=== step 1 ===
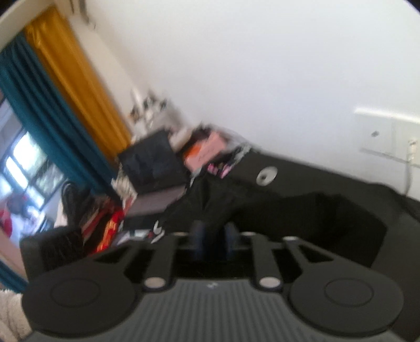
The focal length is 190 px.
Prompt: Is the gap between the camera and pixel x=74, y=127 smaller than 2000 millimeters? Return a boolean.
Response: True

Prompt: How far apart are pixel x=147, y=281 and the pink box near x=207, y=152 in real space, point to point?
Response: 759 millimeters

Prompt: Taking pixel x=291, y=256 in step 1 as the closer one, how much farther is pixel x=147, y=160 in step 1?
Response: 783 millimeters

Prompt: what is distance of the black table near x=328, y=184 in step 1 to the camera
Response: 392 millimeters

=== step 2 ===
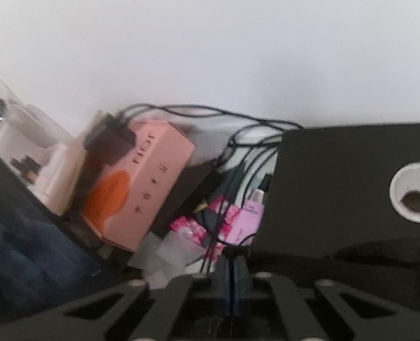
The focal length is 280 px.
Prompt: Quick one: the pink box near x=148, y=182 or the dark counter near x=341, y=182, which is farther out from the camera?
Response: The pink box

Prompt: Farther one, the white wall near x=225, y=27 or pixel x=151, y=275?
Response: Pixel x=151, y=275

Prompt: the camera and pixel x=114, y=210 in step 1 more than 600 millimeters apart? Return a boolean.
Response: True

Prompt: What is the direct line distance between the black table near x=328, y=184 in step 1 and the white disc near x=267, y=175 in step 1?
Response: 184 millimeters

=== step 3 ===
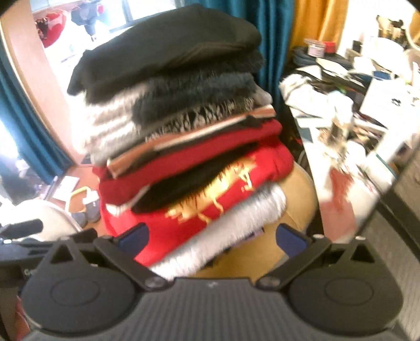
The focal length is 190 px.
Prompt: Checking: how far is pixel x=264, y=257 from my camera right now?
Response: 519 millimeters

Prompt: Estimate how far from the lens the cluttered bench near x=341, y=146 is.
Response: 316 millimeters

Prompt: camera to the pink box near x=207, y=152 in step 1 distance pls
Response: 803 millimeters

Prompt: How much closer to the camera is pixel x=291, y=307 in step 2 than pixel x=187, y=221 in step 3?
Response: 302 millimeters

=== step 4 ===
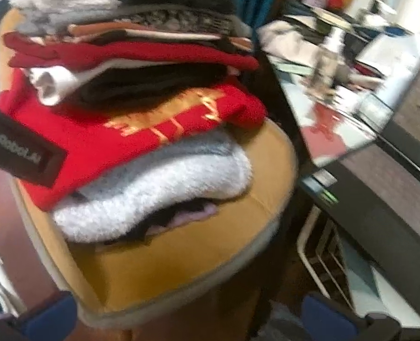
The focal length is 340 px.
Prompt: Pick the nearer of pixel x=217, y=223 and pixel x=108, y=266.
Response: Pixel x=108, y=266

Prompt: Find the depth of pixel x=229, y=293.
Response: 1054 millimeters

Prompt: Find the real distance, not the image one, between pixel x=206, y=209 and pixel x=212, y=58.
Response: 304 millimeters

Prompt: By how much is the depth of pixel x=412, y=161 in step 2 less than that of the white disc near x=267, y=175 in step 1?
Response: 319 millimeters

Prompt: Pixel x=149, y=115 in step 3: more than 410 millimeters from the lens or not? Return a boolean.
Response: False

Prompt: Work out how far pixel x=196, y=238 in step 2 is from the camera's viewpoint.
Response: 353 millimeters

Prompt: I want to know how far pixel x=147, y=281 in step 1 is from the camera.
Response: 53 millimeters

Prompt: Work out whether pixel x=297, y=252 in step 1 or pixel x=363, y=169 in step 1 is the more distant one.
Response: Pixel x=363, y=169 in step 1

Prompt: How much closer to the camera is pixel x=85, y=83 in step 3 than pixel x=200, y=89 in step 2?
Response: 153 millimeters

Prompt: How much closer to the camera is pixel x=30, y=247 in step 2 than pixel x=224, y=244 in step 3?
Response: 125 millimeters

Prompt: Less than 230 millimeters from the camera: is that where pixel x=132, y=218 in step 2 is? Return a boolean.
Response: False

